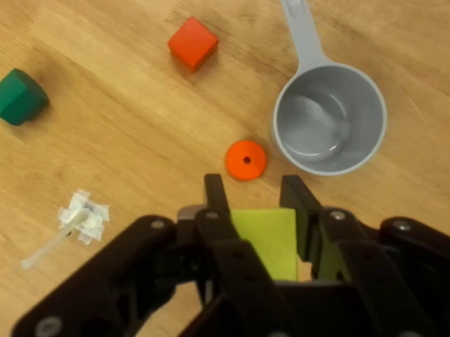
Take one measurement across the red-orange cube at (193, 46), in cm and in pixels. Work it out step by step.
Actual span ≈ 3.7 cm
Opposite edges: (176, 31), (208, 59)
Span in pixels = √((208 - 176)² + (59 - 31)²) = 43 px
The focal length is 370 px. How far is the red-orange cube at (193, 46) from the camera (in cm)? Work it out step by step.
Distance = focal length · actual span / span in pixels = 370 · 3.7 / 43 = 31.8 cm
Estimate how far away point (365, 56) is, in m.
0.34
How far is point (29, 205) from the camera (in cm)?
36.8
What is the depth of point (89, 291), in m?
0.09
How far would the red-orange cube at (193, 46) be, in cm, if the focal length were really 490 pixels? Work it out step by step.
Distance = focal length · actual span / span in pixels = 490 · 3.7 / 43 = 42.2 cm
